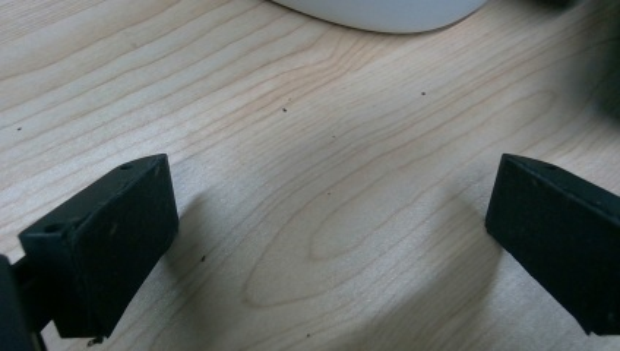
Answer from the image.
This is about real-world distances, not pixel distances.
### need distance pixel (547,51) to pixel (553,187)
Reply in plain English.
Pixel (547,51) and pixel (553,187) sit about 8.7 cm from each other.

### Estimate how far from the lens pixel (547,51) is. Reply in plain English.
The estimated depth of pixel (547,51) from the camera is 12.3 cm.

### Estimate how far from the lens pixel (553,187) is. Reply in plain English.
Pixel (553,187) lies at roughly 6.6 cm from the camera.

### Estimate how far from the lens pixel (512,304) is. Reply in plain English.
Pixel (512,304) is at a depth of 8.8 cm.

### Given pixel (515,329) and pixel (475,138), return the one farther from the camera. Reply in plain English.
Comparing pixel (515,329) with pixel (475,138), the object at greater depth is pixel (475,138).

### From this vantage point, how far off is pixel (496,182)? Reply in plain English.
The range from the camera to pixel (496,182) is 8.2 cm.

### How far back from the lens is pixel (341,225)? Reply in plain English.
The photo places pixel (341,225) at a depth of 9.6 cm.

